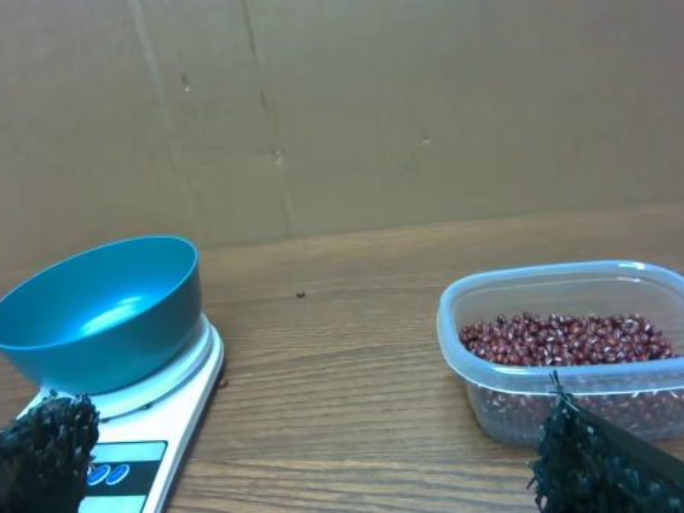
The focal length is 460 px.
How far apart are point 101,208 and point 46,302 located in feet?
0.986

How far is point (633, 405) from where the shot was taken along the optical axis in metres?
0.255

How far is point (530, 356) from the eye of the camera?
31.0 centimetres

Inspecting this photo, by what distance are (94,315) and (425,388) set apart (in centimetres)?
30.9

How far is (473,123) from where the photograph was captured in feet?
1.834

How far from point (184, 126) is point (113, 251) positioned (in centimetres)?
23.3

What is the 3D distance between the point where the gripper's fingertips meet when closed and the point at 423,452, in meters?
0.233

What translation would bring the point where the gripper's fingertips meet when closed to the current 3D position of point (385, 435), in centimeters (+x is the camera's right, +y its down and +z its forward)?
(3.4, 8.8, 22.3)

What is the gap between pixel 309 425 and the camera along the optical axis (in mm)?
336

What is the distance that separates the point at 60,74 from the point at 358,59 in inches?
15.38

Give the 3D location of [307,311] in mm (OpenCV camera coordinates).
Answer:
(-36, 56, 474)

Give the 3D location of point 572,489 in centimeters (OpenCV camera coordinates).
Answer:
(4.4, 4.4, 8.9)

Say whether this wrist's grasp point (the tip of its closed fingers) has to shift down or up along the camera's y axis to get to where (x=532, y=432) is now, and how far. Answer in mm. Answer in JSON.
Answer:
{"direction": "down", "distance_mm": 70}

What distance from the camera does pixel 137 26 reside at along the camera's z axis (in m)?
0.551

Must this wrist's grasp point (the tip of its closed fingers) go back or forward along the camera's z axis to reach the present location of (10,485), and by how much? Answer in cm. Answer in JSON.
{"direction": "back", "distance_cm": 2.6}

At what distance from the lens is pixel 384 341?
411 mm

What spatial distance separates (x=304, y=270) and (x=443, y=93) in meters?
0.267

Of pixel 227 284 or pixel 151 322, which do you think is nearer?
pixel 151 322

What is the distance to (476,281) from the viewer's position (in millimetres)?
340

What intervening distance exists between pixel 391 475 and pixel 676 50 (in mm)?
529

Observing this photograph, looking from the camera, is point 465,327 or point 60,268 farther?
point 60,268

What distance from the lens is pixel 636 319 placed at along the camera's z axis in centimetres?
32.6

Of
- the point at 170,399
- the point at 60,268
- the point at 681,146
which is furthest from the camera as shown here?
the point at 681,146

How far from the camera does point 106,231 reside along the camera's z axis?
681 mm

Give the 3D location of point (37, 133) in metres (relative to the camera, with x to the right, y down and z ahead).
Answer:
(-0.426, -0.173, 0.624)

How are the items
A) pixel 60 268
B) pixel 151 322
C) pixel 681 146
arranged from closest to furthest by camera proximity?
pixel 151 322 → pixel 60 268 → pixel 681 146

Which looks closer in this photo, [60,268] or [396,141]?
[60,268]
